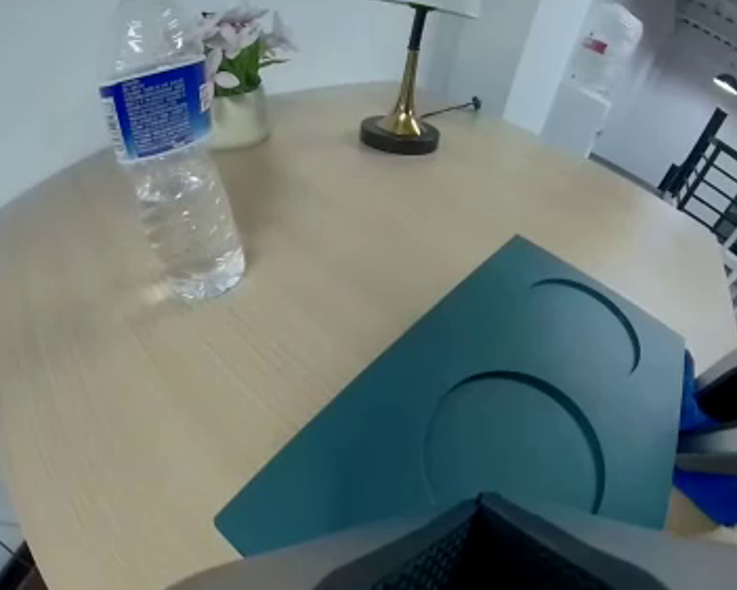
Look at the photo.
closer: the spot at pixel (521, 204) or the spot at pixel (391, 469): The spot at pixel (391, 469).
further back: the spot at pixel (670, 502) or the spot at pixel (255, 87): The spot at pixel (255, 87).
the spot at pixel (429, 467) distance from viewpoint: 11 cm.
estimated depth of the spot at pixel (458, 211): 37 cm.
the spot at pixel (666, 194) depth: 275 cm.
